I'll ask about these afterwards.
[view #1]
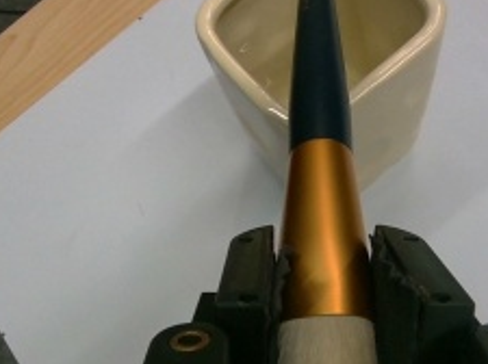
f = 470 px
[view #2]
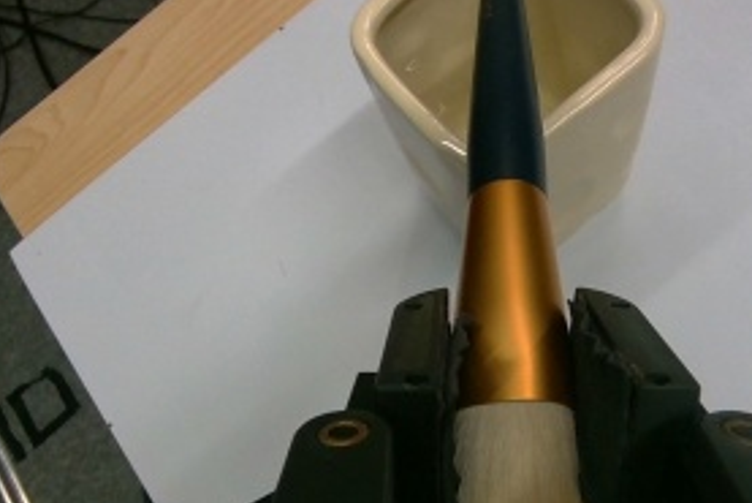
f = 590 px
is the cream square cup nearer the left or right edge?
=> right
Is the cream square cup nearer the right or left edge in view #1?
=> right
